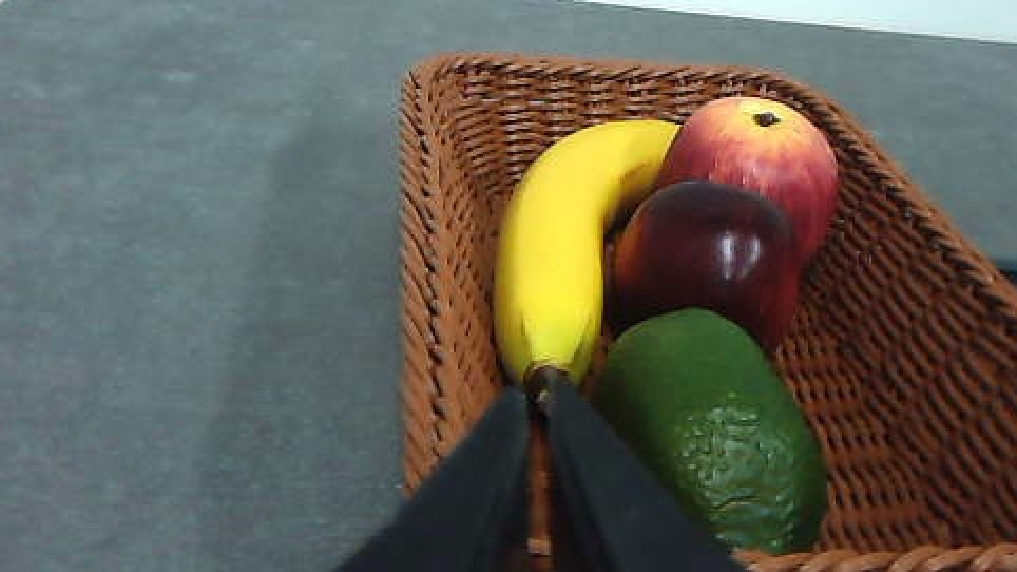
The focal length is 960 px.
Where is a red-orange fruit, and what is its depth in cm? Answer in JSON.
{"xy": [756, 155], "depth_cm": 35.5}
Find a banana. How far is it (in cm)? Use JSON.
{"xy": [564, 243], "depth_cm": 32.7}
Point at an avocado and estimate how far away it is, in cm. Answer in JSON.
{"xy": [714, 429], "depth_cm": 23.5}
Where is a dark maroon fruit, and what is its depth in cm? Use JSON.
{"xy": [707, 258], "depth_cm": 31.0}
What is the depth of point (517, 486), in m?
0.102
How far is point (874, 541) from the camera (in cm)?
27.9
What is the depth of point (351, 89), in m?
0.547
